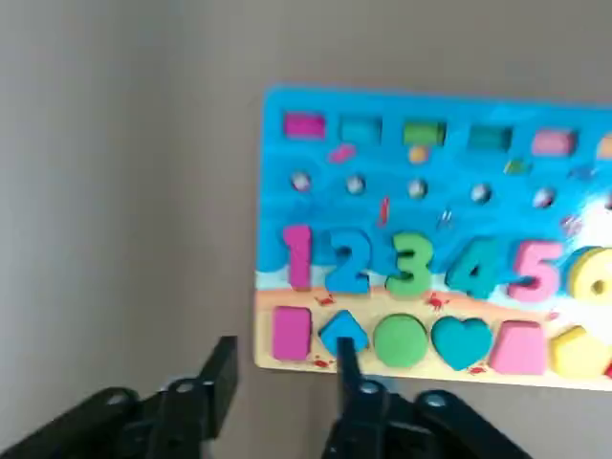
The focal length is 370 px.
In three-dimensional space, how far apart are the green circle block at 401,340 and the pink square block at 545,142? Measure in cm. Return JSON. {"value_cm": 14.7}
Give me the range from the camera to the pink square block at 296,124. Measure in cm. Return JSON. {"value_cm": 21.9}
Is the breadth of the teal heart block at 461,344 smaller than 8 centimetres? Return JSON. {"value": true}
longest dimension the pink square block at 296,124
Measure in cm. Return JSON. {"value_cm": 2.4}
